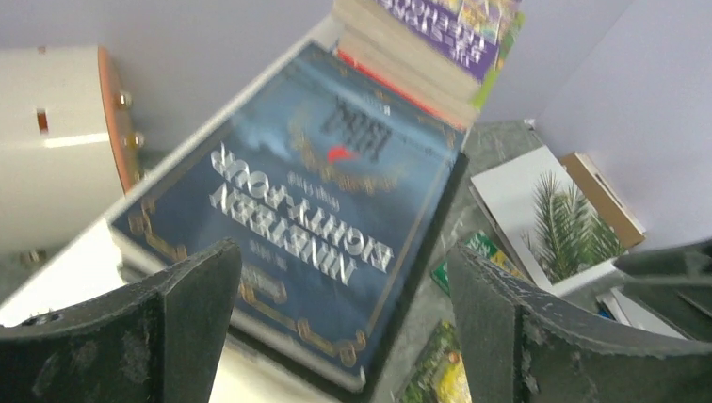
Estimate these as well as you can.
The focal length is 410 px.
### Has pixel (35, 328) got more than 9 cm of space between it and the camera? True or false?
false

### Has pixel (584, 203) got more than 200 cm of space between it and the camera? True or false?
false

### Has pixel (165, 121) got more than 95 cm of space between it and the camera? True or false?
false

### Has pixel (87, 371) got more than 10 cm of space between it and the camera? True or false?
false

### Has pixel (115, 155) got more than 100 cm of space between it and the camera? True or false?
false

